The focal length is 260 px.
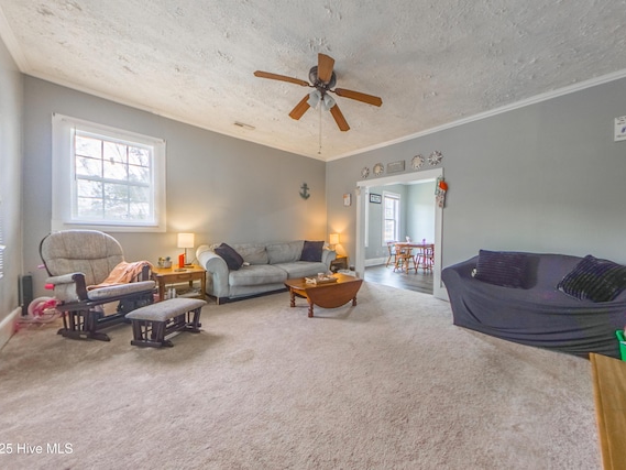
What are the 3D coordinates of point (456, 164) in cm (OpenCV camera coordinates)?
(216, -106, 374)

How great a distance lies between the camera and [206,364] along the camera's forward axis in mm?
1990

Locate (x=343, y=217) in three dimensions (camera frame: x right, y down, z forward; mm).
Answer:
(686, -383, 5524)

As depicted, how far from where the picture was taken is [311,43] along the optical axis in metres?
2.20

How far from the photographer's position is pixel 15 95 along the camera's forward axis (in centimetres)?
271

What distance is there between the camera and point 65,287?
2.40m

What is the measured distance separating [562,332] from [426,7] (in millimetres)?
2798

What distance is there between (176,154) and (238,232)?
1542 millimetres

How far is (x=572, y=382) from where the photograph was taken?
1700mm

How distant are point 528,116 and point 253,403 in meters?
4.19

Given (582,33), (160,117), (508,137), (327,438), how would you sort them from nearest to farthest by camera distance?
(327,438) → (582,33) → (508,137) → (160,117)

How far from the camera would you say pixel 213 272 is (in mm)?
3507

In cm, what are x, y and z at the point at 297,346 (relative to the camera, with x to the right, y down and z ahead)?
(-13, 99, 230)

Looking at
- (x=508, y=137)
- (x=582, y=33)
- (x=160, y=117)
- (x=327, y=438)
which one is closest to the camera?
(x=327, y=438)

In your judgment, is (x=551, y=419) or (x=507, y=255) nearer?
(x=551, y=419)

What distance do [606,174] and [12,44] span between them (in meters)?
5.90

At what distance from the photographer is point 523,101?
3.03m

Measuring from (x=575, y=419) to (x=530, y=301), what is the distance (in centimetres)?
111

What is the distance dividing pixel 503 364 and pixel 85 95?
17.2ft

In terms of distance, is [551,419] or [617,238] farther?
[617,238]

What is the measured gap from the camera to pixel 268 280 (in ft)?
12.6

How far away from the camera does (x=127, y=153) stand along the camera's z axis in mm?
3618

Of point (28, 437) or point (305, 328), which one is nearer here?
point (28, 437)
